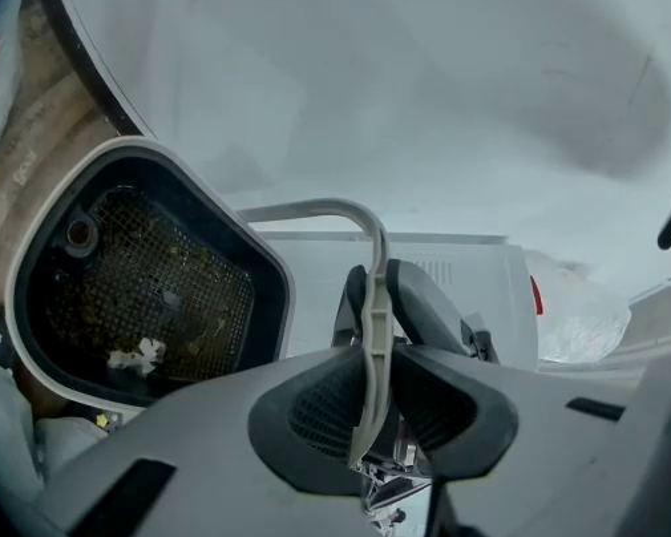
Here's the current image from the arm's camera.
Relative to the camera, the surface at (326, 294) sits at a depth of 42.9 cm.
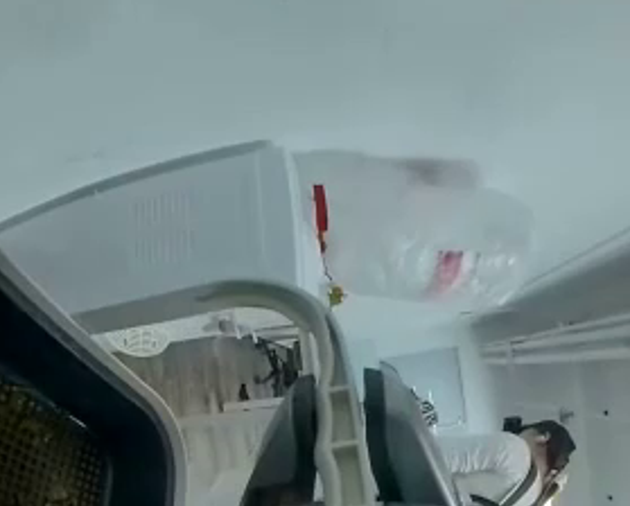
Relative to the camera, the surface at (592, 256) sits at a depth of 150.5 cm.
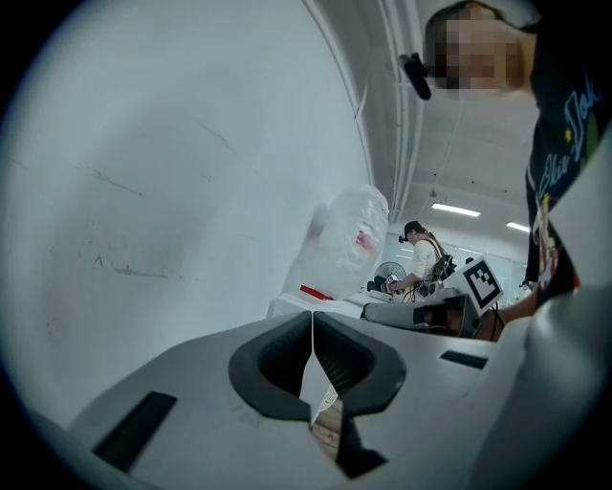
Relative to the camera, the surface at (261, 179) sits at a depth of 36.1 cm.
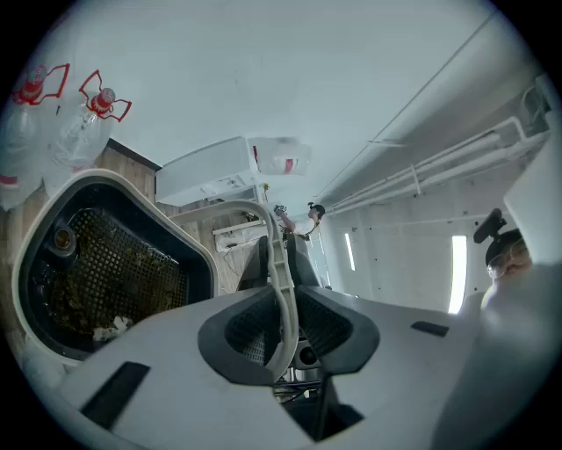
Relative to the camera, the surface at (259, 260) sits at a depth of 11.6 cm.
